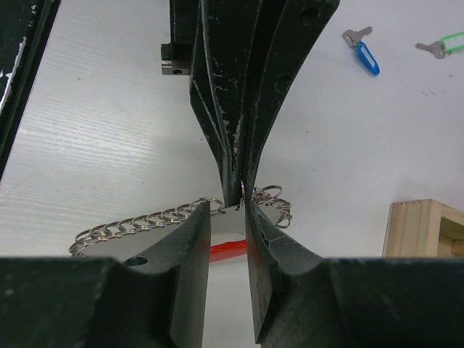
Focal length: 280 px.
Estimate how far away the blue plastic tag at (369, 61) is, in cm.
35.0
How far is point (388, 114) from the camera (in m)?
0.35
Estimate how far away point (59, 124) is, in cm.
24.1
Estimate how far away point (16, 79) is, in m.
0.24
